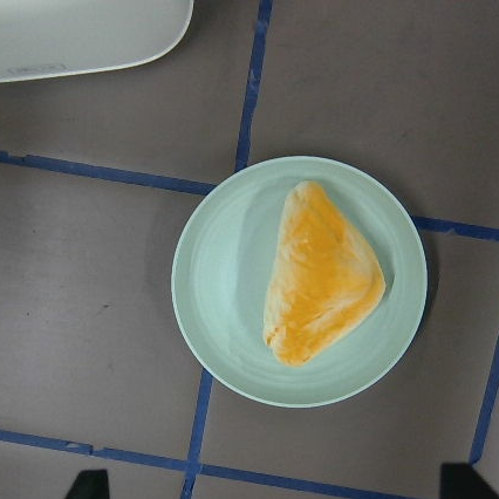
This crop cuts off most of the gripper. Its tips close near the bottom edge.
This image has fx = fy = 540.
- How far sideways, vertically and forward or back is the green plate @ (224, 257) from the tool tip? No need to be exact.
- 0.02 m to the left, then 0.05 m up, then 0.29 m forward
